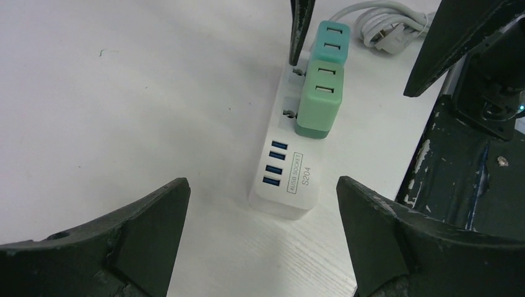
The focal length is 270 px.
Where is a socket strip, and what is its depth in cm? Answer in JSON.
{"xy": [285, 188], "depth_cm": 19.5}
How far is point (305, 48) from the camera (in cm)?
30.9
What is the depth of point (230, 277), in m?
0.190
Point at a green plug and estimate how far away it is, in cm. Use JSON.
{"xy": [321, 97], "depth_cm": 17.8}
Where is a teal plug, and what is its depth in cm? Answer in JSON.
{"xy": [332, 38], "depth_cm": 20.7}
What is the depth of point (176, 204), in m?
0.128
